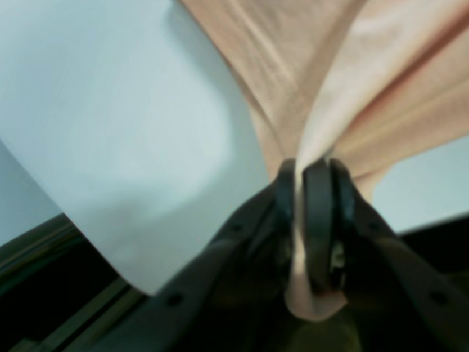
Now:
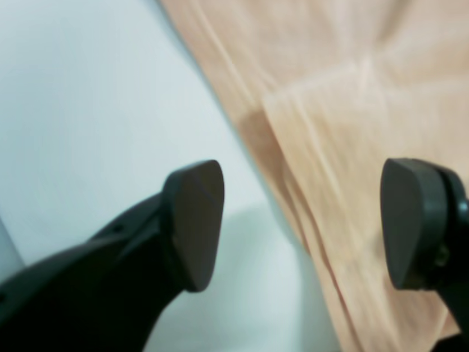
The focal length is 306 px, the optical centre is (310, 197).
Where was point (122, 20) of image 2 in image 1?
out of view
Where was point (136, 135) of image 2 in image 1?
[111, 47]
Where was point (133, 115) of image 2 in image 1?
[100, 23]
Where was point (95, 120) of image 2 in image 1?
[66, 38]
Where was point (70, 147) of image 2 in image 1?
[54, 74]
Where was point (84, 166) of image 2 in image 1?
[73, 93]
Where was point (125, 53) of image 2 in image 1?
out of view
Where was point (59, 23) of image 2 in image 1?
out of view
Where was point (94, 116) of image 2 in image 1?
[64, 33]
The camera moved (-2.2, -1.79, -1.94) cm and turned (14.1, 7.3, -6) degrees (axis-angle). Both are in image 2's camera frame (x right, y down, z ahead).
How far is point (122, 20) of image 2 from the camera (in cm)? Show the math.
In image 1: out of view, so can't triangulate
Estimated depth: about 19.7 cm
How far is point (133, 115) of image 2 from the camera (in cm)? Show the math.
In image 1: (100, 23)
Lens distortion: small
Corrected for the turn = (100, 23) rotated by (-14.1, -7.3, 6) degrees = (82, 79)
Disparity in x = 82 - 133 = -51 px
Pixels from centre = 82 - 310 = -228 px
Depth = (focal length * move right - pixels from centre * move ahead) / disparity = (306 * (-2.2) - (-228) * (-1.94)) / (-51) = (-673.2 - 442.32) / (-51) = -1115.52 / (-51) = 21.9 cm
